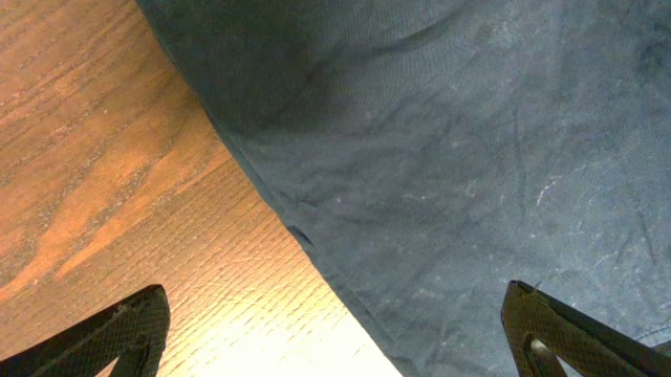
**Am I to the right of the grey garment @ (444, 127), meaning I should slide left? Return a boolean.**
False

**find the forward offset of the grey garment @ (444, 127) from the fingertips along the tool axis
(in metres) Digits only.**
0.135

